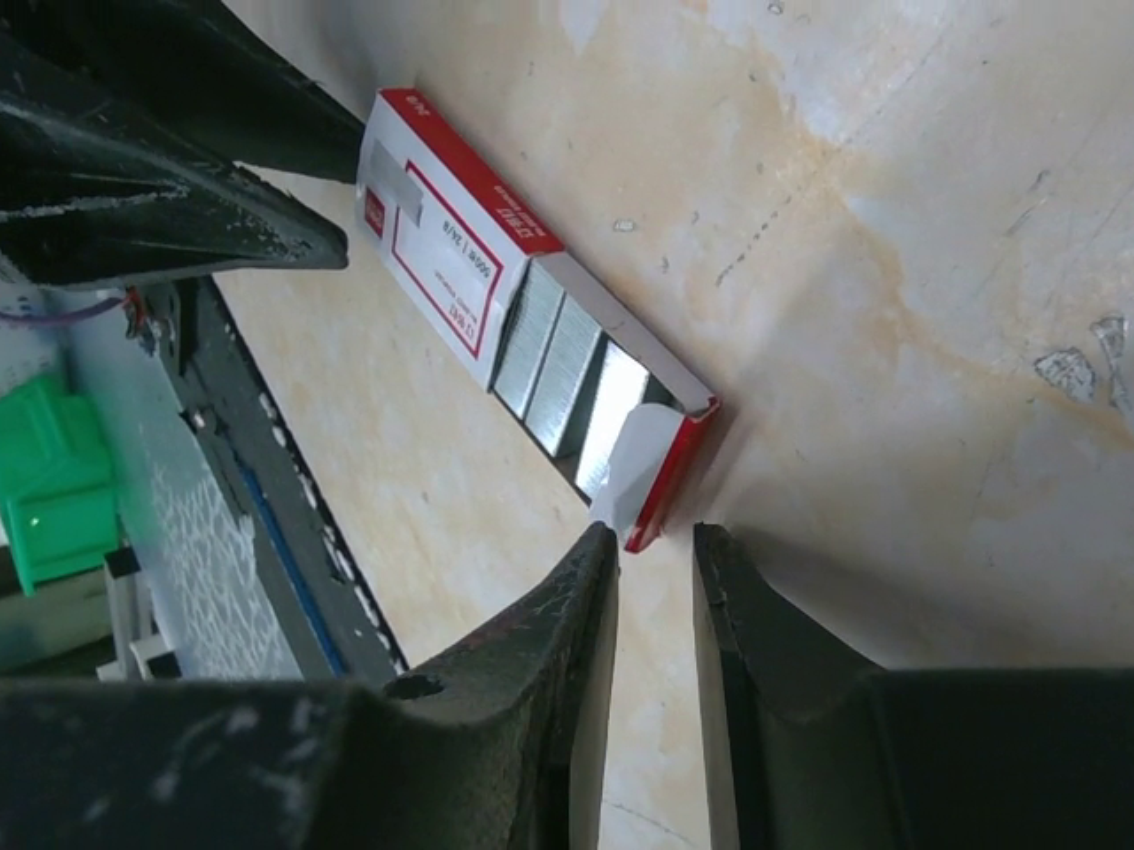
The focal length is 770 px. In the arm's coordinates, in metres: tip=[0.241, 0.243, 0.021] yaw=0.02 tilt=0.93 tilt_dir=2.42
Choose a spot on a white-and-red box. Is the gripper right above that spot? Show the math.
White-and-red box: pixel (456, 231)
Going straight down, the gripper lands at: (658, 535)
Gap right in the picture ≈ -0.060 m
Gap up in the picture ≈ 0.055 m
Picture right, in the arm's axes = (cos(yaw), sin(yaw)) = (cos(0.02), sin(0.02)) = (1.000, 0.020)
Picture up, in the arm's axes = (-sin(yaw), cos(yaw)) = (-0.020, 1.000)
Move = gap right · picture right + gap up · picture up = -0.060 · (1.000, 0.020) + 0.055 · (-0.020, 1.000) = (-0.061, 0.054) m
Target = tip + move = (0.241, 0.243) + (-0.061, 0.054) = (0.180, 0.297) m
Length of the move = √((-0.061)² + 0.054²) = 0.081 m
Lined up (within 0.02 m)? 0.081 ≥ 0.02, so no
